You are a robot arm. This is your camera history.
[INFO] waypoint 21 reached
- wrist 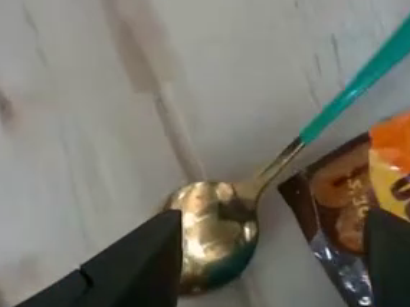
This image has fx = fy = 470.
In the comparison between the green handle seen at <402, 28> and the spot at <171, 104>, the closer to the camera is the green handle seen at <402, 28>.
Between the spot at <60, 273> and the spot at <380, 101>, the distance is 6.2 inches.
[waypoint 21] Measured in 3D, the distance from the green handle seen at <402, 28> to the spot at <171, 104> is 3.7 inches.
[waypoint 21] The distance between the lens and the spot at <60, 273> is 8.4 inches.
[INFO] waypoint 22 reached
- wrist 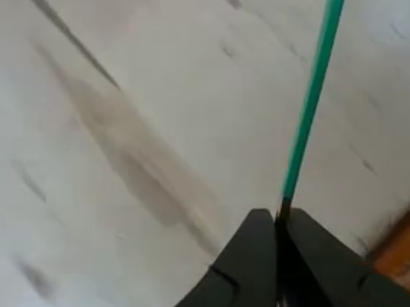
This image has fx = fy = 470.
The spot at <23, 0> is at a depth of 7.0 inches.
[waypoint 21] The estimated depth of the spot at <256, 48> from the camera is 7.3 inches.
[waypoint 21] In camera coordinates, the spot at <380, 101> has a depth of 6.9 inches.
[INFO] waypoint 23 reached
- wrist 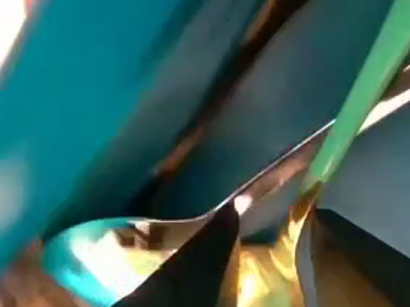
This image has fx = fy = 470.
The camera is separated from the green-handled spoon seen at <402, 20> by 3.9 inches.
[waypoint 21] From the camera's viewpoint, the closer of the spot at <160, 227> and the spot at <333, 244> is the spot at <160, 227>.
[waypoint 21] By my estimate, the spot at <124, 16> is 7.9 inches from the camera.
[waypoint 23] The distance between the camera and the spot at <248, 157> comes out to 4.9 inches.
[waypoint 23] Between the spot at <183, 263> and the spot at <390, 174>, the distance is 2.5 inches.
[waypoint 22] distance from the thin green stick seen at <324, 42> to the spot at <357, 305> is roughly 3.9 inches
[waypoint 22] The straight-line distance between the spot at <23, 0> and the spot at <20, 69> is 1.0 inches.
